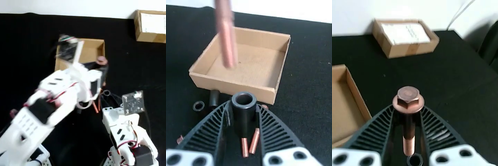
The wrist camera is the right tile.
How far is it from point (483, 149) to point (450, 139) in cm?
33.8

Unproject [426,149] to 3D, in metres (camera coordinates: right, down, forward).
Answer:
(0.006, 0.034, 0.082)

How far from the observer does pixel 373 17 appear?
430 mm

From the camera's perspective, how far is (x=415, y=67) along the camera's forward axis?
0.452m

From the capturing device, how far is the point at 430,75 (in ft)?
1.491

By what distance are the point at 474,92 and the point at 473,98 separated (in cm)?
2.7

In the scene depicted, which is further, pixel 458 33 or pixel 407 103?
pixel 458 33

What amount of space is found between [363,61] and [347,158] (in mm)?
346

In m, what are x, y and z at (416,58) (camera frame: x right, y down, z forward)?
(0.004, -0.075, 0.478)

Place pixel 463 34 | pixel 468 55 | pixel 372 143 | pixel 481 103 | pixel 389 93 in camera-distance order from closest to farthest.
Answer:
pixel 372 143
pixel 389 93
pixel 481 103
pixel 468 55
pixel 463 34

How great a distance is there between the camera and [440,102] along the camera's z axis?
1.338 ft

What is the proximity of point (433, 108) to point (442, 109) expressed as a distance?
0.026 m

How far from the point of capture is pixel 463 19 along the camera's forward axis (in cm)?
67.3

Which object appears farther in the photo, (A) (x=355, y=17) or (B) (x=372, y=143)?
(A) (x=355, y=17)

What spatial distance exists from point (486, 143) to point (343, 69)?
1.200 feet

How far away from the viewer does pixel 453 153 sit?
75mm

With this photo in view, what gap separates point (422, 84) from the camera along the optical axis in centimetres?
42.2

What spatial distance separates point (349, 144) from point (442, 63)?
0.457 meters

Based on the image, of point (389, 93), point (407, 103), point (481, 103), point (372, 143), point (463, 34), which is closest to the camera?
point (372, 143)

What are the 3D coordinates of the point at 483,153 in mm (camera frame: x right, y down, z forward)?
(159, 163, 362)

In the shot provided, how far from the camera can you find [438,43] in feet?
1.901

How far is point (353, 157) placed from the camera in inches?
2.85

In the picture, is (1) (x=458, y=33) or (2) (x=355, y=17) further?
(1) (x=458, y=33)
